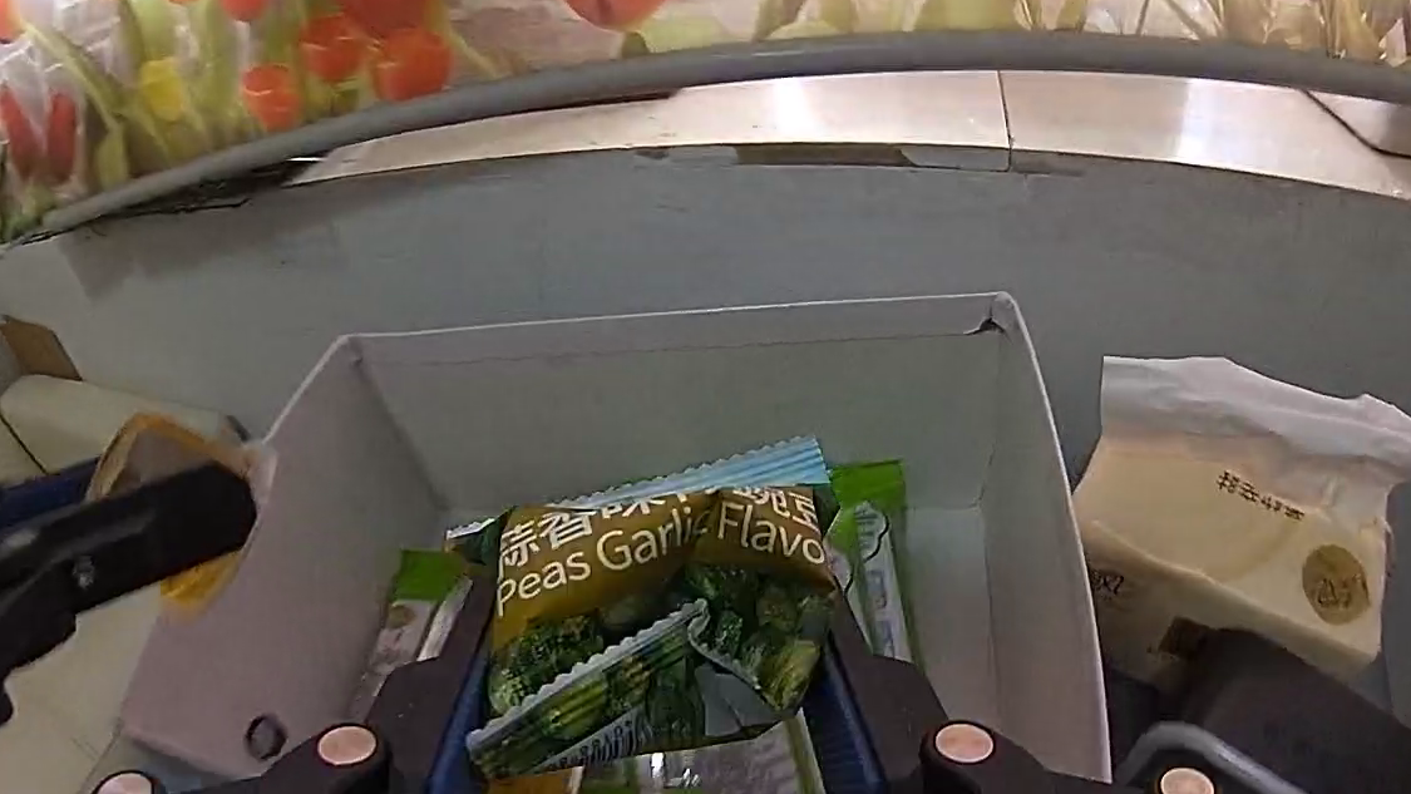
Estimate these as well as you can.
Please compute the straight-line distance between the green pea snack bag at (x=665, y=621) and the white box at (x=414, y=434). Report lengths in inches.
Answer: roughly 11.6 in
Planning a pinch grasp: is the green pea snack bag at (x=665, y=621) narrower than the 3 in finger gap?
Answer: Yes.
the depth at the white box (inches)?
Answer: About 14.5 in from the camera.
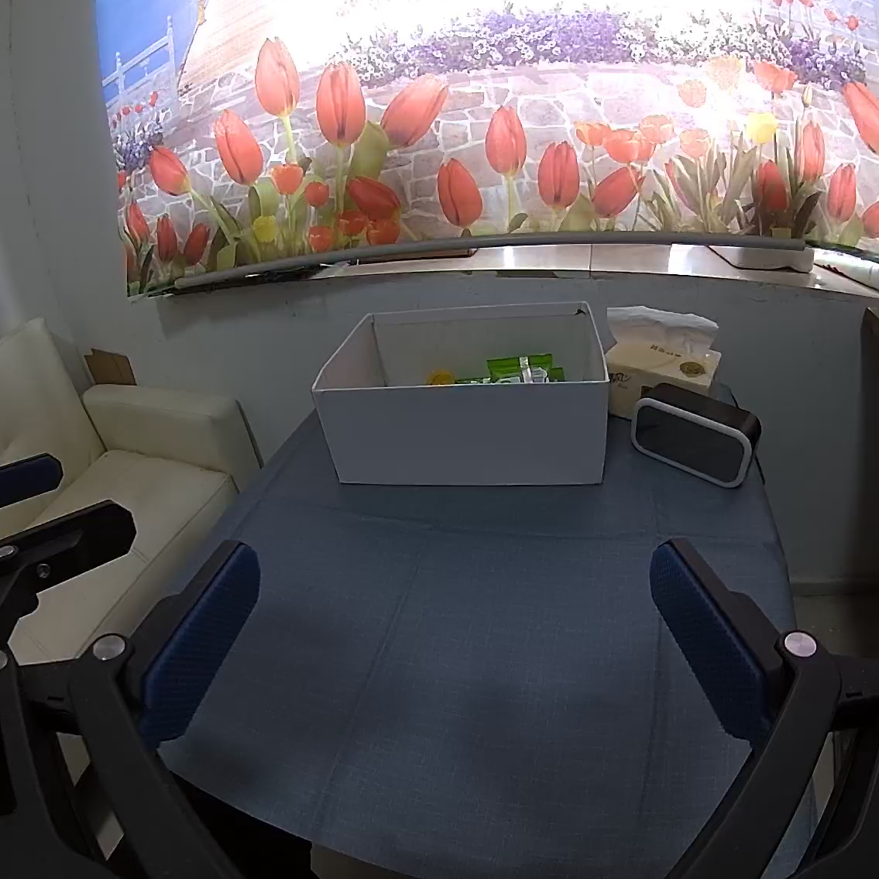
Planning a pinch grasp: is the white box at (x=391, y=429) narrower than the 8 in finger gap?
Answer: No.
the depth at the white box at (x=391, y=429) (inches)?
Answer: About 18.1 in from the camera.
